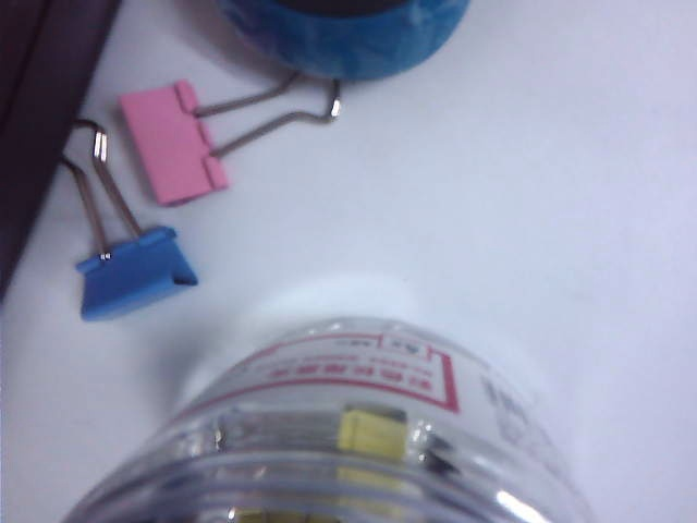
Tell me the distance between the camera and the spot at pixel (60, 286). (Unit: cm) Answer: Approx. 12.3 centimetres.
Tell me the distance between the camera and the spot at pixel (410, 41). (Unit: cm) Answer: Approx. 8.6 centimetres.
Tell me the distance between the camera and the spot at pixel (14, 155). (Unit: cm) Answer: Approx. 10.4 centimetres.
